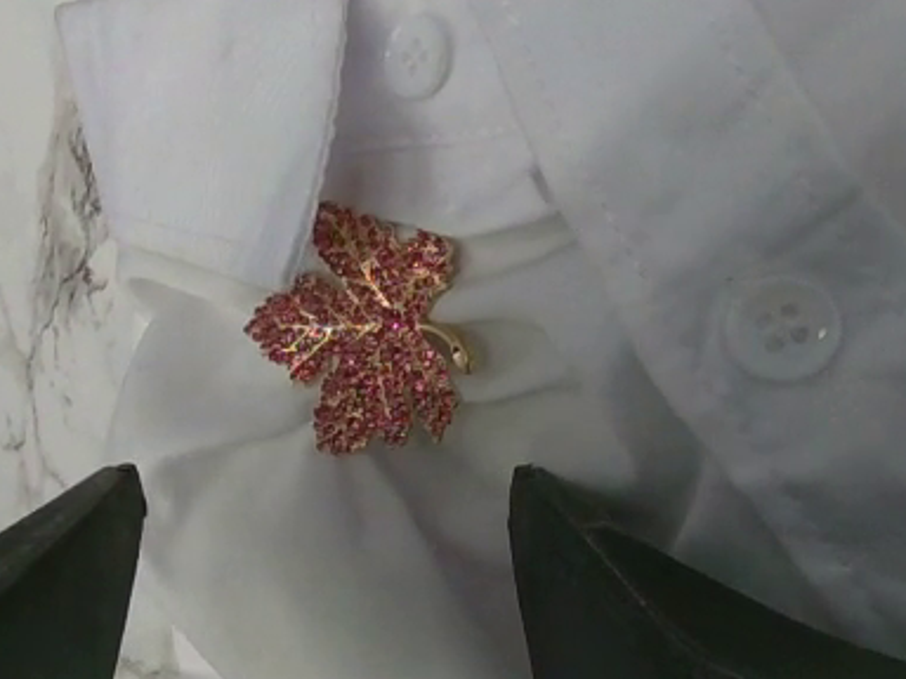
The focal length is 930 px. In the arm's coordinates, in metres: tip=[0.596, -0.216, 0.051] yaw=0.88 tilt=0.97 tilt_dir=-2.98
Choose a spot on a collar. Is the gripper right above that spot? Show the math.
Collar: pixel (227, 104)
Going straight down, the gripper lands at: (400, 459)
Error right in the image ~ -0.024 m
Error up in the image ~ 0.059 m
Image right, in the arm's axes = (cos(yaw), sin(yaw)) = (cos(0.88), sin(0.88)) = (0.637, 0.771)
Image up, in the arm's axes = (-sin(yaw), cos(yaw)) = (-0.771, 0.637)
Move = error right * image right + error up * image up = -0.024 * (0.637, 0.771) + 0.059 * (-0.771, 0.637) = (-0.061, 0.019) m
Goal = tip + move = (0.596, -0.216) + (-0.061, 0.019) = (0.535, -0.197) m
Length of the move = sqrt((-0.061)**2 + 0.019**2) = 0.064 m
Lined up (within 0.02 m)? 0.064 >= 0.02, so no
